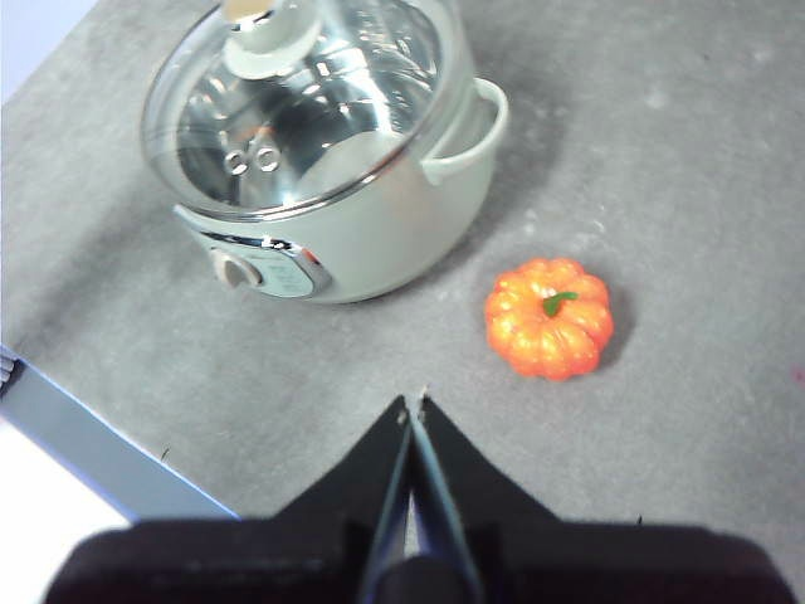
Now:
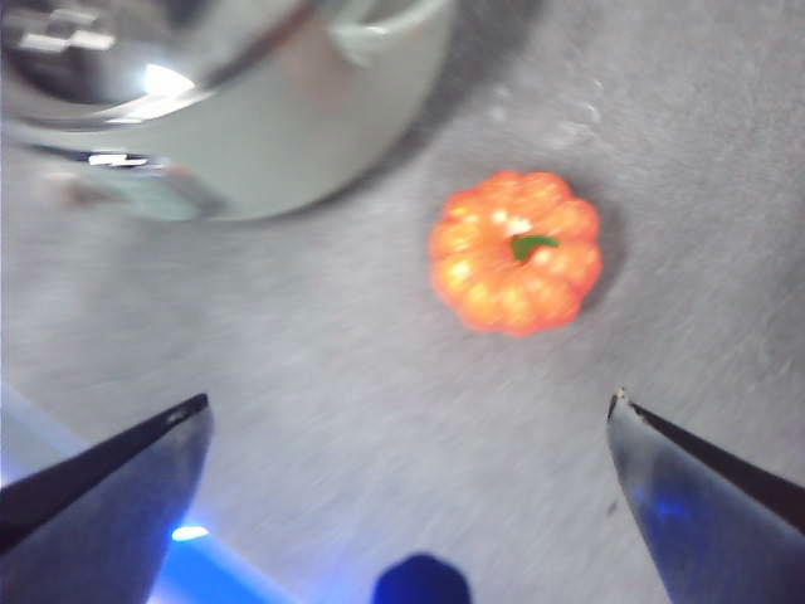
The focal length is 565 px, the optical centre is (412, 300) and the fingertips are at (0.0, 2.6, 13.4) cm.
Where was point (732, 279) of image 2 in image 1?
[718, 340]
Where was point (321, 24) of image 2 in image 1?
[410, 158]
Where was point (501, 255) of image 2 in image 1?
[536, 312]
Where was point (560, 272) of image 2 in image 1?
[580, 322]
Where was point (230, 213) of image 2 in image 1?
[335, 292]
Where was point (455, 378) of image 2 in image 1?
[504, 420]
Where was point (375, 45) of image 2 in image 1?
[444, 170]
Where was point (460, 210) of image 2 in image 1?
[505, 283]
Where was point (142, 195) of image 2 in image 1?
[274, 274]
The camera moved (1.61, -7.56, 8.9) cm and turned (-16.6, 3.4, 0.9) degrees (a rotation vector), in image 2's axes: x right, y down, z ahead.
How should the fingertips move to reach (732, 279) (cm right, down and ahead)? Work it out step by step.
In image 1: (718, 340)
Lens distortion: small
Corrected for the turn = (718, 340) rotated by (16.6, -3.4, -0.9) degrees = (681, 171)
Shift in y = 171 - 279 = -108 px
Pixels from centre = 171 - 300 = -129 px
Depth = (focal length * move down - pixels from centre * move ahead) / shift = (565 * (-7.56) - (-129) * 8.9) / (-108) = (-4271.4 - (-1148.1)) / (-108) = -3123.3 / (-108) = 28.9 cm
Right of the camera: about 16.2 cm
Down from the camera: about -1.0 cm
From the fingertips = (right, down, depth) - fingertips = (16.2, -1.0, 28.9) - (0.0, 2.6, 13.4) = (16.2, -3.6, 15.5) cm
Between the fingers? no
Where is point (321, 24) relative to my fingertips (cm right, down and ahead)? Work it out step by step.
In image 1: (410, 158)
Lens distortion: small
Corrected for the turn = (410, 158) rotated by (16.6, -3.4, -0.9) degrees = (370, -36)
Shift in y = -36 - 24 = -60 px
Pixels from centre = -36 - 300 = -336 px
Depth = (focal length * move down - pixels from centre * move ahead) / shift = (565 * (-7.56) - (-336) * 8.9) / (-60) = (-4271.4 - (-2990.4)) / (-60) = -1281 / (-60) = 21.4 cm
Right of the camera = (x - centre x) * depth / focal length = (321 - 412) * 21.4 / 565 = -3.4 cm
Down from the camera = (y - centre y) * depth / focal length = (24 - 300) * 21.4 / 565 = -10.5 cm
From the fingertips = (right, down, depth) - fingertips = (-3.4, -10.5, 21.4) - (0.0, 2.6, 13.4) = (-3.4, -13.1, 8.0) cm
Between the fingers? no
